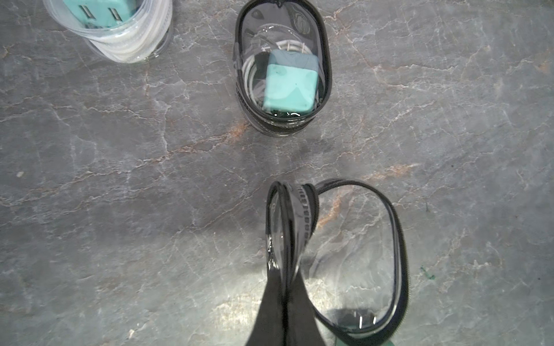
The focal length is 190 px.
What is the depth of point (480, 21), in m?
0.233
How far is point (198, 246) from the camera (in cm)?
16.5
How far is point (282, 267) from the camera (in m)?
0.079
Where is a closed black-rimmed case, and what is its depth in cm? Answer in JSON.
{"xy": [279, 127], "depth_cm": 16.0}
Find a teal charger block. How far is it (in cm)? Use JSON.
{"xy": [289, 87], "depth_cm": 15.5}
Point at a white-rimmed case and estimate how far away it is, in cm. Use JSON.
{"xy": [134, 50], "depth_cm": 15.5}
